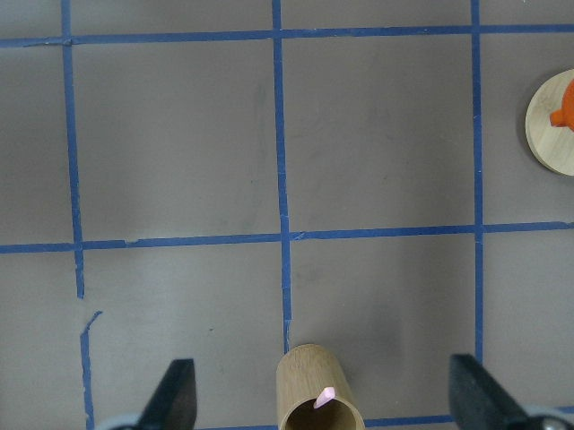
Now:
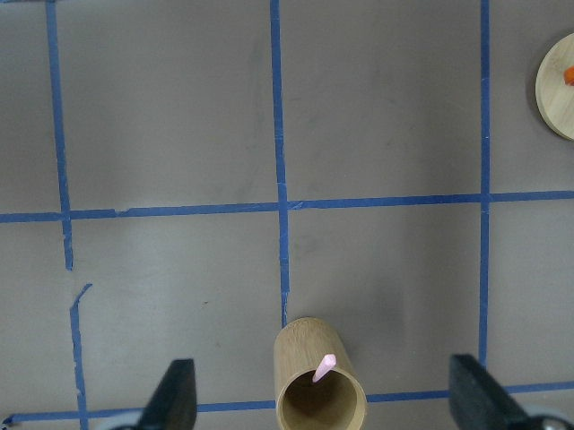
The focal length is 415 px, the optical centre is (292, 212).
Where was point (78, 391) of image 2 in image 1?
[87, 416]
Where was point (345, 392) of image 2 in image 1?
[345, 420]
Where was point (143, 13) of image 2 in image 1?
[153, 57]
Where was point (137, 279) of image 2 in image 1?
[145, 307]
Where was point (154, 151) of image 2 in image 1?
[163, 185]
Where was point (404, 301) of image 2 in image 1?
[402, 328]
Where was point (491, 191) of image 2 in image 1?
[485, 222]
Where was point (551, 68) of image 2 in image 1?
[539, 106]
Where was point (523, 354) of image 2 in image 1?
[518, 380]
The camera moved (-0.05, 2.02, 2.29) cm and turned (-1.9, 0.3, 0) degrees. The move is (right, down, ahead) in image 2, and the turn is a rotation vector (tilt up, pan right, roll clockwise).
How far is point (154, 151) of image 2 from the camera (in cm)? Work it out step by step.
Same point in image 1: (163, 185)
Lens distortion: small
Without the rotation = (163, 185) rotated by (1.9, -0.3, 0) degrees = (160, 171)
Disparity in y = 171 - 151 = 20 px
Pixels from centre = 171 - 212 = -41 px
Depth = (focal length * move down - pixels from centre * move ahead) / disparity = (415 * 2.02 - (-41) * 2.29) / 20 = (838.3 - (-93.89)) / 20 = 932.19 / 20 = 46.6 cm
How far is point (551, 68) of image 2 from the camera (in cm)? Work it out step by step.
Same point in image 1: (539, 106)
Lens distortion: small
Without the rotation = (539, 106) rotated by (1.9, -0.3, 0) degrees = (538, 92)
Disparity in y = 92 - 68 = 24 px
Pixels from centre = 92 - 212 = -120 px
Depth = (focal length * move down - pixels from centre * move ahead) / disparity = (415 * 2.02 - (-120) * 2.29) / 24 = (838.3 - (-274.8)) / 24 = 1113.1 / 24 = 46.4 cm
